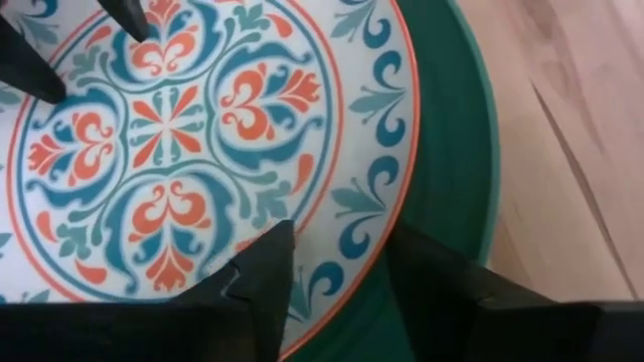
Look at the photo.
Question: distance camera pixel (89, 230)
Measure in m. Round it. Leave out the unit.
Answer: 0.14

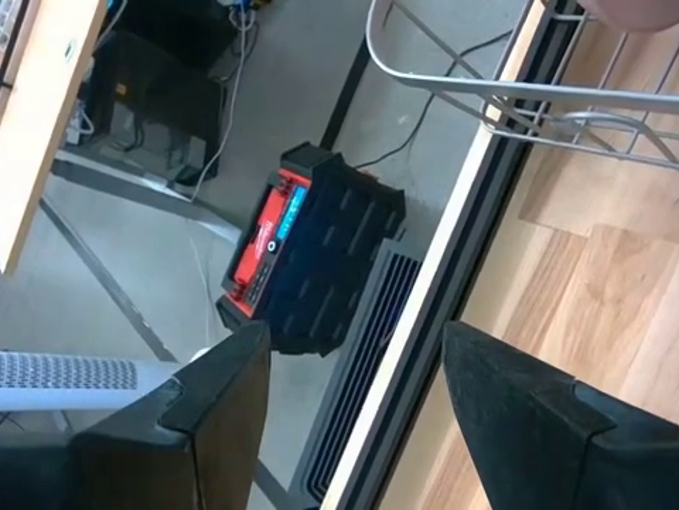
Question: distance camera pixel (484, 401)
Measure in m. Round it. Leave out the unit.
Answer: 0.09

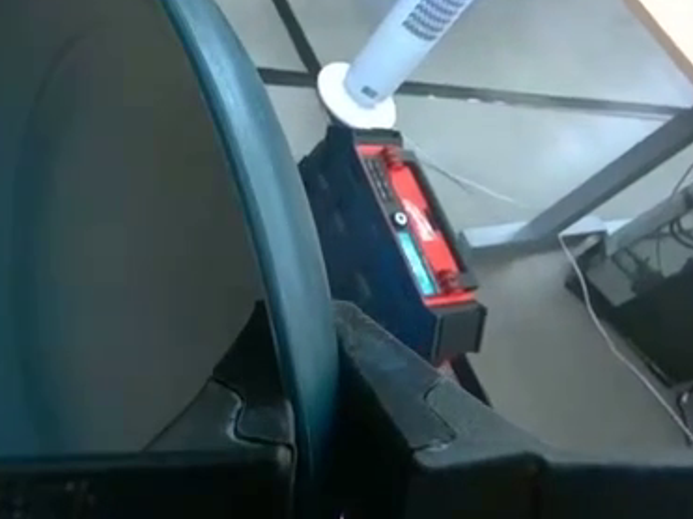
Question: distance camera pixel (139, 238)
Measure in m. Round it. Leave out the unit.
Answer: 0.15

